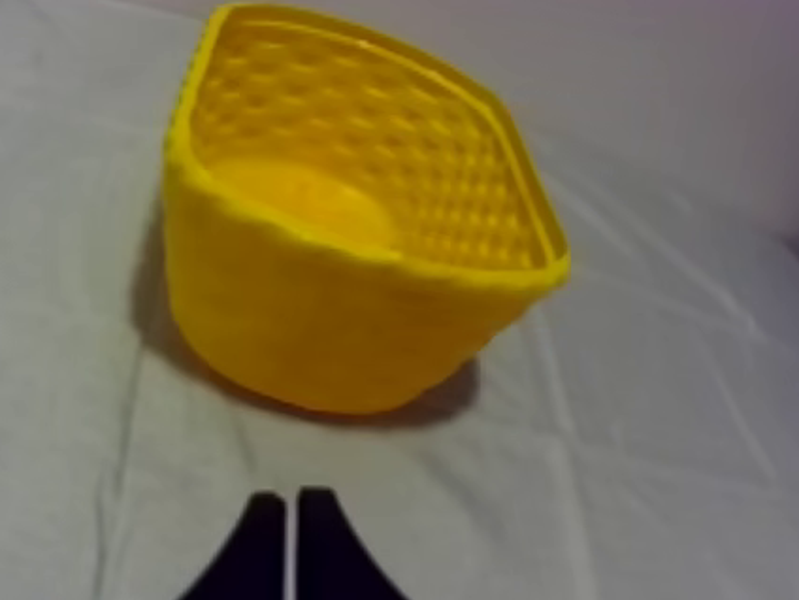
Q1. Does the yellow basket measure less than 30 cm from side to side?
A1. Yes.

